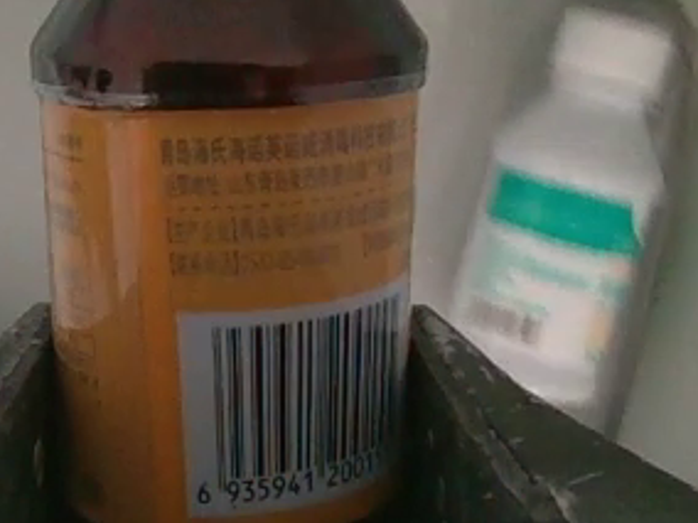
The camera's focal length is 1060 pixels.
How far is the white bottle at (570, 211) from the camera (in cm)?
26.8
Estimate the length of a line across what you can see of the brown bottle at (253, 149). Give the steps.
Actual span: about 3.9 cm
Opposite edges: (45, 149), (411, 149)
Apparent span = 411 - 45 = 366 px
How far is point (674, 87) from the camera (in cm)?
28.5
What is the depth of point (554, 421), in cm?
10.1
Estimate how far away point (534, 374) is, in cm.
27.9
